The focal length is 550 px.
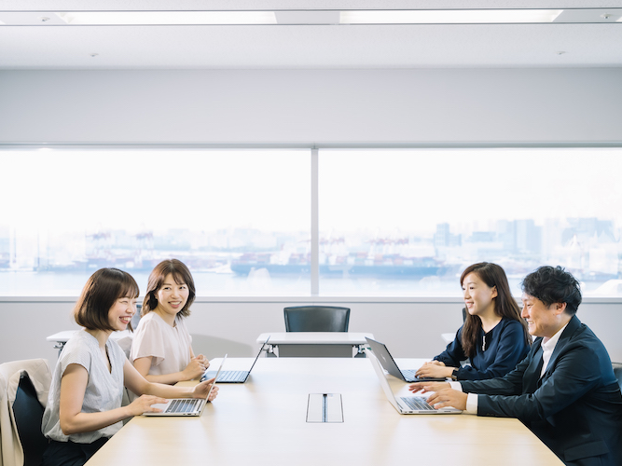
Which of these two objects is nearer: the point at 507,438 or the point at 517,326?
the point at 507,438

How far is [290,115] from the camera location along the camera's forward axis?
16.8 ft

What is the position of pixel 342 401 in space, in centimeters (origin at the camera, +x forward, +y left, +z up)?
(239, -14, -73)

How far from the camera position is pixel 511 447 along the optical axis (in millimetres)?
1835

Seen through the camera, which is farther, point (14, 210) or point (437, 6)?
point (14, 210)

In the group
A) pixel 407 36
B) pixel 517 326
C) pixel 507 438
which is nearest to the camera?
pixel 507 438

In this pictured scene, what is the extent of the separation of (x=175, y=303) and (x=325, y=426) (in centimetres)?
118

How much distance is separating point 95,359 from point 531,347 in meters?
2.00

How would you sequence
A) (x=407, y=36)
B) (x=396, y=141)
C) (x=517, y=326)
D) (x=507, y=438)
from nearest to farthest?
(x=507, y=438) → (x=517, y=326) → (x=407, y=36) → (x=396, y=141)

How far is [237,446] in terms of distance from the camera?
1.85 metres

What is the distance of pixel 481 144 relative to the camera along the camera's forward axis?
16.9 feet

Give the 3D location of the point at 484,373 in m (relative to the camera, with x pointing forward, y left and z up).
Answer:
(2.71, -0.86, -0.70)

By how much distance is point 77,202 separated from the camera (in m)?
5.28

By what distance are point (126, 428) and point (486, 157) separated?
4231mm

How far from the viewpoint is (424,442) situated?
6.16 ft

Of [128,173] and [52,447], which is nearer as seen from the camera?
[52,447]

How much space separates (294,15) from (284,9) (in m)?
0.07

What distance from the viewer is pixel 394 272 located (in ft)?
17.4

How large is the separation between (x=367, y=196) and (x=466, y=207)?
96 cm

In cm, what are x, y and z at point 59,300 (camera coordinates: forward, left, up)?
(511, 234, -63)

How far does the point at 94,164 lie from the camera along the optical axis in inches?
207

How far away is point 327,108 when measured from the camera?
5.12m

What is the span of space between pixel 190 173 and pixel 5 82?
1.92m
